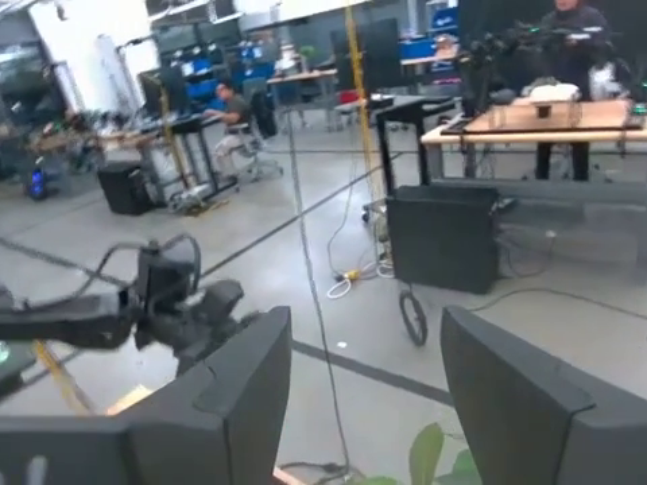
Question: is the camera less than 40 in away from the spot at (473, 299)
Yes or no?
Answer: no

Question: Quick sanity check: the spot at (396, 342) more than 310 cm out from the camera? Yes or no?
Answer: no

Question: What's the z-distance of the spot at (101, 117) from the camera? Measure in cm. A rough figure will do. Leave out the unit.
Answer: 554

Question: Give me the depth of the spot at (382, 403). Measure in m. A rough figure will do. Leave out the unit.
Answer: 1.92

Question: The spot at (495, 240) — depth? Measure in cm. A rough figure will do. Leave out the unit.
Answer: 239

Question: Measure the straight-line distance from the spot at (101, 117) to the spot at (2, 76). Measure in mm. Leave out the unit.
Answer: 1261

